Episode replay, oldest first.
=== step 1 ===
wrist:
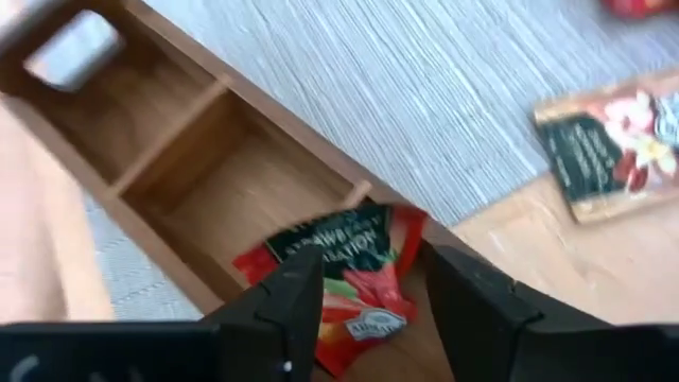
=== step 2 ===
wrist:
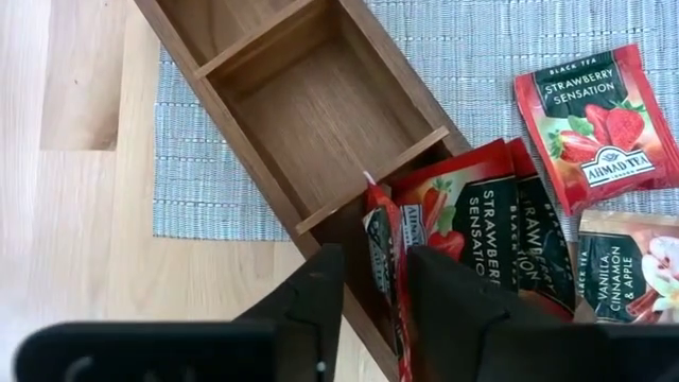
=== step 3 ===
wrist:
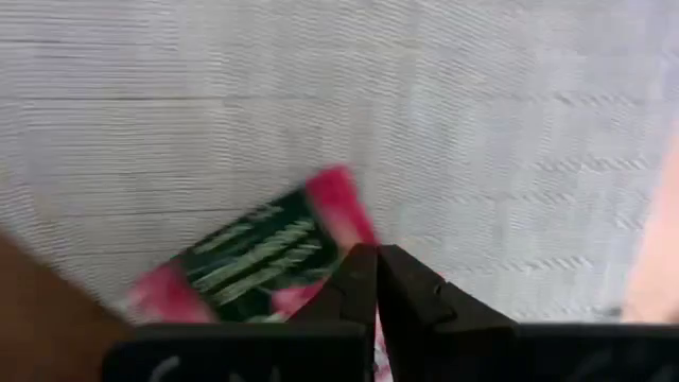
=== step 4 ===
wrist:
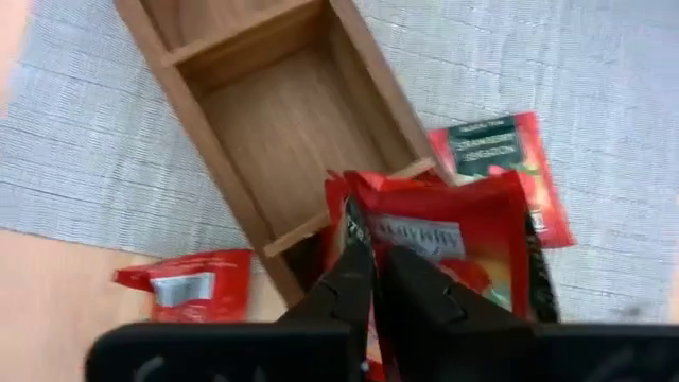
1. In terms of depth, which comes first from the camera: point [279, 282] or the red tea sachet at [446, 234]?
the red tea sachet at [446, 234]
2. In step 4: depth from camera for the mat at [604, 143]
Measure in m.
0.198 m
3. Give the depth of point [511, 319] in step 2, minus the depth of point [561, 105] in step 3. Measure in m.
-0.046 m
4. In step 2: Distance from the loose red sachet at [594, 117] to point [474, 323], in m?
0.165 m
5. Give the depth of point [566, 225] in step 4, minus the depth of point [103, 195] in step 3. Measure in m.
0.097 m
